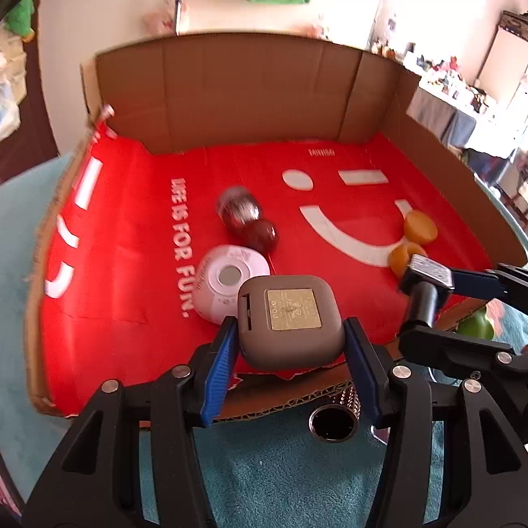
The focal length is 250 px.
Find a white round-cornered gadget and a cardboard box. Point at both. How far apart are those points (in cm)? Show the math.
White round-cornered gadget: pixel (223, 270), depth ≈ 14.5 cm
Cardboard box: pixel (185, 92), depth ≈ 19.5 cm
Gap across the image ≈ 18.6 cm
Depth gap = 19.5 - 14.5 = 5.0 cm
Straight-line distance = sqrt(gap across the image^2 + depth gap^2) = sqrt(18.6^2 + 5.0^2) = 19.3 cm
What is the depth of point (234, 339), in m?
0.103
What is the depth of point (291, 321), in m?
0.107
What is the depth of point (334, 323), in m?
0.109
